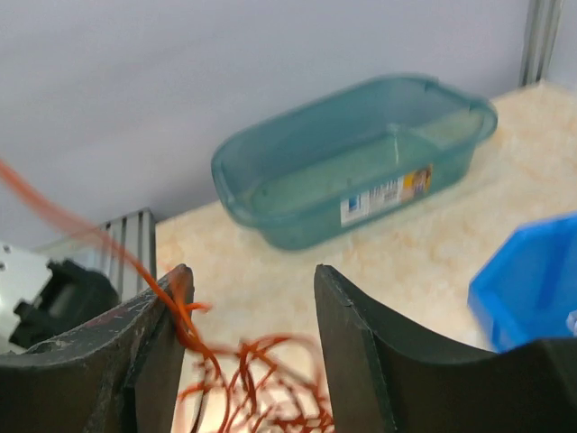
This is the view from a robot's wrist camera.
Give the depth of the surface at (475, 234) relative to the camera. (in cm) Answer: around 46.9 cm
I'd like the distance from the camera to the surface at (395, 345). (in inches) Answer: around 2.9 in
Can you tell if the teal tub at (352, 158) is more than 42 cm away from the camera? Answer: yes
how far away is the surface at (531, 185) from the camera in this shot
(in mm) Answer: around 510 mm
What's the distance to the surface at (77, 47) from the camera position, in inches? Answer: around 19.8 in
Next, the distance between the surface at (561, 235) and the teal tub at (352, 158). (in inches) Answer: around 14.4 in
